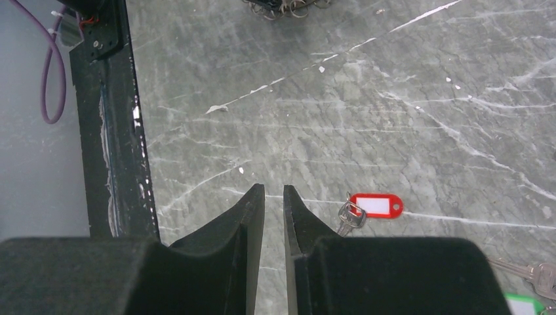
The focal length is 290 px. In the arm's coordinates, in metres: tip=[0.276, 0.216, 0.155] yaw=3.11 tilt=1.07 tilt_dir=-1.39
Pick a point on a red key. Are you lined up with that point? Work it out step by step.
Red key: pixel (381, 205)
Going straight down, the gripper lands at: (332, 196)
Error right in the picture ≈ 0.046 m
Error up in the picture ≈ -0.009 m
Picture right, in the arm's axes = (cos(yaw), sin(yaw)) = (cos(3.11), sin(3.11)) = (-1.000, 0.032)
Picture up, in the arm's axes = (-sin(yaw), cos(yaw)) = (-0.032, -1.000)
Move = error right · picture right + error up · picture up = 0.046 · (-1.000, 0.032) + (-0.009) · (-0.032, -1.000) = (-0.046, 0.010) m
Target = tip + move = (0.276, 0.216) + (-0.046, 0.010) = (0.230, 0.226) m
Length of the move = √((-0.046)² + 0.010²) = 0.047 m
Lined up (within 0.02 m)? 0.047 ≥ 0.02, so no
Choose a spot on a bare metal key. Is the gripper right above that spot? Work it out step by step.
Bare metal key: pixel (352, 220)
Going straight down, the gripper lands at: (332, 196)
Error right in the picture ≈ 0.019 m
Error up in the picture ≈ -0.023 m
Picture right, in the arm's axes = (cos(yaw), sin(yaw)) = (cos(3.11), sin(3.11)) = (-1.000, 0.032)
Picture up, in the arm's axes = (-sin(yaw), cos(yaw)) = (-0.032, -1.000)
Move = error right · picture right + error up · picture up = 0.019 · (-1.000, 0.032) + (-0.023) · (-0.032, -1.000) = (-0.018, 0.024) m
Target = tip + move = (0.276, 0.216) + (-0.018, 0.024) = (0.258, 0.240) m
Length of the move = √((-0.018)² + 0.024²) = 0.030 m
Lined up (within 0.02 m)? 0.030 ≥ 0.02, so no
